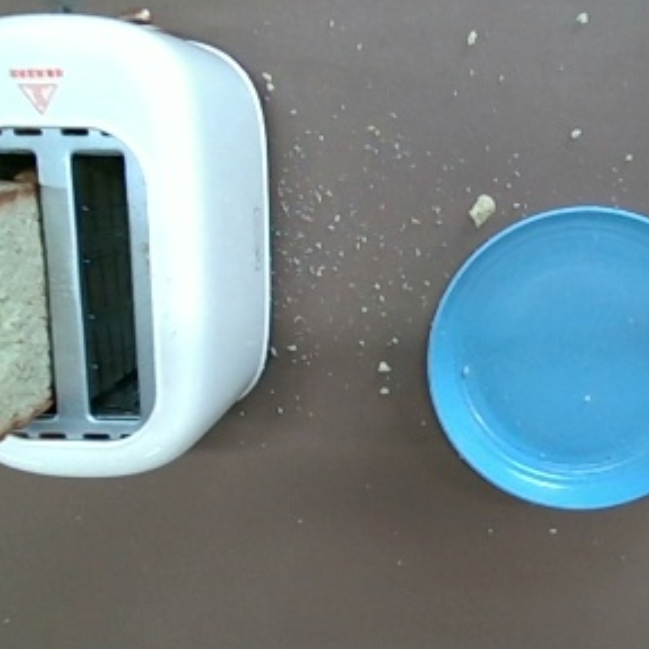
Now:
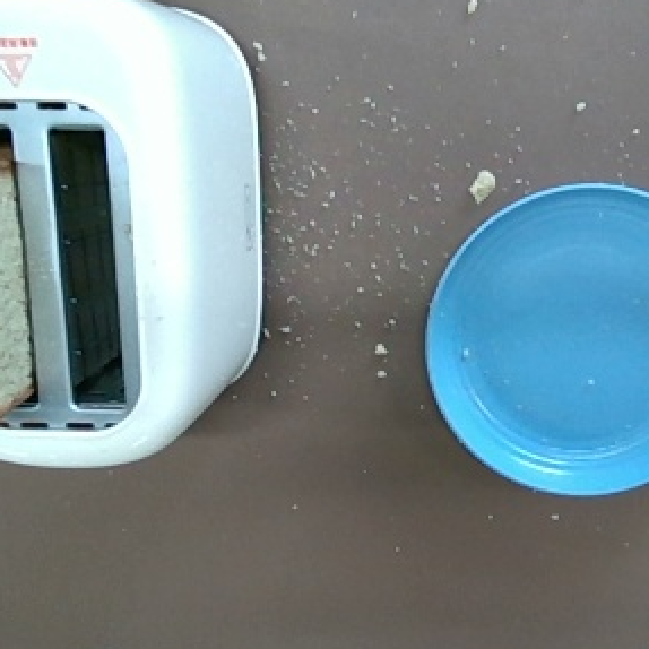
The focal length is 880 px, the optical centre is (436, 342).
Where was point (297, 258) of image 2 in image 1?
[303, 279]
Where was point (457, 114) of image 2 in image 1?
[458, 141]
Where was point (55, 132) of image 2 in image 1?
[77, 157]
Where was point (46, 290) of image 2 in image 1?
[66, 306]
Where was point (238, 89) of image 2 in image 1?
[249, 117]
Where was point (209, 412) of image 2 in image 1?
[218, 426]
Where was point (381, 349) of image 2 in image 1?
[384, 367]
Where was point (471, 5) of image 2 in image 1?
[470, 38]
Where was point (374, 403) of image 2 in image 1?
[377, 419]
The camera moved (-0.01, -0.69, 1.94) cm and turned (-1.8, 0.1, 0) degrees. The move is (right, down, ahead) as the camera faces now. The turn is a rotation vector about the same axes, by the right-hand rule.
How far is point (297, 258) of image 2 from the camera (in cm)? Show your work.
Match in image 1: (303, 279)
Lens distortion: small
Without the rotation = (303, 279) rotated by (1.8, -0.1, 0) degrees = (301, 251)
Disparity in y = 251 - 258 = -7 px, too small to triangulate
Depth ≈ 55.0 cm
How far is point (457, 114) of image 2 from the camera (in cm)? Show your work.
Match in image 1: (458, 141)
Lens distortion: small
Without the rotation = (458, 141) rotated by (1.8, -0.1, 0) degrees = (457, 112)
Disparity in y = 112 - 114 = -2 px, too small to triangulate
Depth ≈ 52.7 cm
